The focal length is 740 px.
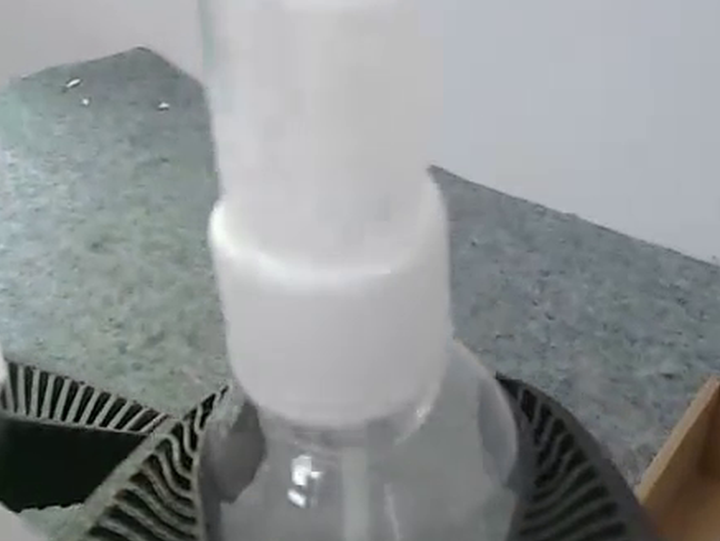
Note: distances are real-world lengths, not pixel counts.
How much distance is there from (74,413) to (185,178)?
0.412 metres

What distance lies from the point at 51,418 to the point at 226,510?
6.8 centimetres

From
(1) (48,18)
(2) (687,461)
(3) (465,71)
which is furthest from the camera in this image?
(1) (48,18)

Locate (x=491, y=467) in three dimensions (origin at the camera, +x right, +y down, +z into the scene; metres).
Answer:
(0.017, 0.026, 0.097)

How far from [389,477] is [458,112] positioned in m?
0.468

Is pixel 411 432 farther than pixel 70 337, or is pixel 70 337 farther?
pixel 70 337

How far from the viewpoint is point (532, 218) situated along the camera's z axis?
1.656 feet

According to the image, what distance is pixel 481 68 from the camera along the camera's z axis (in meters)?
0.503

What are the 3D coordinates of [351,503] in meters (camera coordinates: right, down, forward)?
(-0.001, 0.028, 0.092)

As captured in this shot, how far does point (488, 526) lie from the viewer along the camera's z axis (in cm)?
9.5

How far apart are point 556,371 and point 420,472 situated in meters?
0.309

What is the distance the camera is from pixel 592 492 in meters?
0.093

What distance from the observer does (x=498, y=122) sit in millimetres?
516

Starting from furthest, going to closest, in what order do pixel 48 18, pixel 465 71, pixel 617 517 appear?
pixel 48 18
pixel 465 71
pixel 617 517

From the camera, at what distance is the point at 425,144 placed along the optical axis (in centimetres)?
56.4

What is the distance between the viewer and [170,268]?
46.1 cm

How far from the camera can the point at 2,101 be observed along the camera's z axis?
663mm

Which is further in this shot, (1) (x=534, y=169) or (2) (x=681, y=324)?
(1) (x=534, y=169)

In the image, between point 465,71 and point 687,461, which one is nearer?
point 687,461

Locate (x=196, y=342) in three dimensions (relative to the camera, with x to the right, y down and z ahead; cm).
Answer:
(-8.7, 3.8, 40.5)

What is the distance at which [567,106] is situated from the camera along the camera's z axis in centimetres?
47.7

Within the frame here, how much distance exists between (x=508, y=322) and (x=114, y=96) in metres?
0.435

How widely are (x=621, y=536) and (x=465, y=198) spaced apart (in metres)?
0.452
